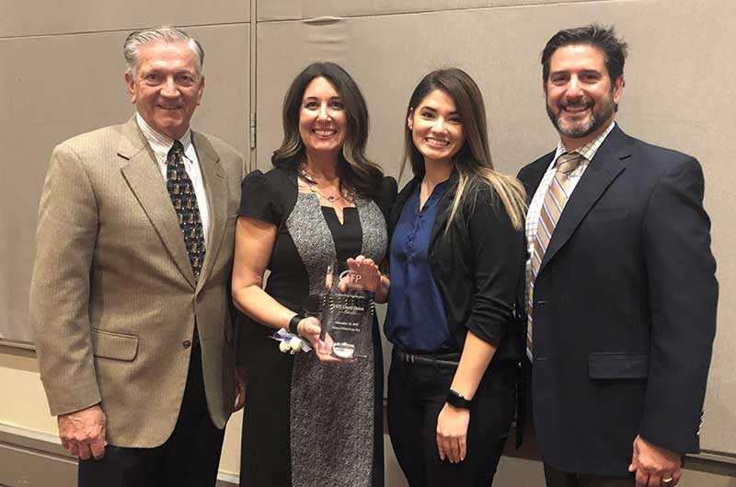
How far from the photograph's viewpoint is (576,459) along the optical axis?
5.78ft

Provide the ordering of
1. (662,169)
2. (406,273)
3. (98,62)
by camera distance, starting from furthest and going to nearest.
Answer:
(98,62)
(406,273)
(662,169)

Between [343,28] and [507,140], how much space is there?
77 centimetres

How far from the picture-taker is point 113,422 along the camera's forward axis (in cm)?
191

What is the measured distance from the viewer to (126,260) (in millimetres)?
1889

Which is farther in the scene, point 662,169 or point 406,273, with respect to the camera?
point 406,273

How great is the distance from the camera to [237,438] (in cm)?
302

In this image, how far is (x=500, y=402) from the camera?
187 cm

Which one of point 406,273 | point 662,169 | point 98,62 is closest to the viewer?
point 662,169

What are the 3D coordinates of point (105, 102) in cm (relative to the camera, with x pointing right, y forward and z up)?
(-119, 301, 64)

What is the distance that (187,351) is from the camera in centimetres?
196

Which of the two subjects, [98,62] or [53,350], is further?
[98,62]

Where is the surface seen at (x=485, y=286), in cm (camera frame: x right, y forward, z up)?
(32, 182, -12)

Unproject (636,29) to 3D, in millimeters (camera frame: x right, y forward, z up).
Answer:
(878, 2180, 699)

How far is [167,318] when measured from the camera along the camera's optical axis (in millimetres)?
1930

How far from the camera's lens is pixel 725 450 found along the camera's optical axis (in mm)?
2189

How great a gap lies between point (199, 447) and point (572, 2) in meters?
1.90

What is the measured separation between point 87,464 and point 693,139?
2.11m

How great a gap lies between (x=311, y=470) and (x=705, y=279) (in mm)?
1218

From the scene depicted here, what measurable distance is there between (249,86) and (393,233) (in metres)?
1.08

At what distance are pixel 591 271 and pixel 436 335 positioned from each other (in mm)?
458

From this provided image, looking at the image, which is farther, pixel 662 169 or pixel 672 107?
pixel 672 107

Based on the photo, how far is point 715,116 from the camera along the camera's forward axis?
2.11 m
